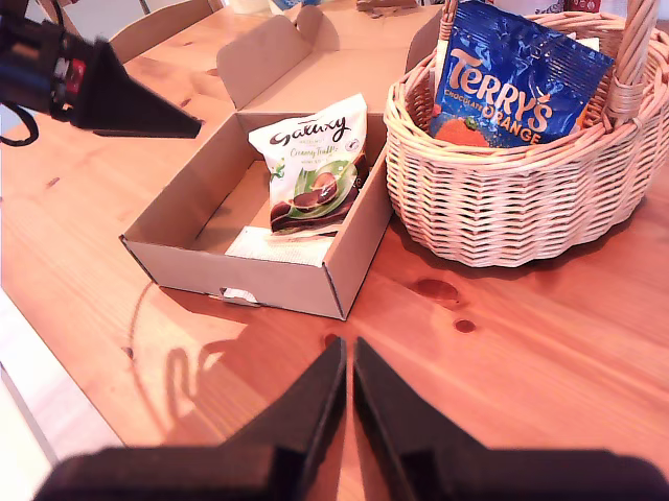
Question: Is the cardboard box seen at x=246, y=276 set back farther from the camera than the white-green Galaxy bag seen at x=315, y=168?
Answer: no

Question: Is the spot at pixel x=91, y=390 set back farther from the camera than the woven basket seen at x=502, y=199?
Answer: yes

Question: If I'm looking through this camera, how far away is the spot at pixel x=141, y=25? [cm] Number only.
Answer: 95.4

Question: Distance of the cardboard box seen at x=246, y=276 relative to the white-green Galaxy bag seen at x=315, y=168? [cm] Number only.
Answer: 13.7

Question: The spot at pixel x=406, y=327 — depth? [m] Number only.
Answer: 0.363

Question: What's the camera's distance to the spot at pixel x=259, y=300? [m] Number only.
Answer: 0.396

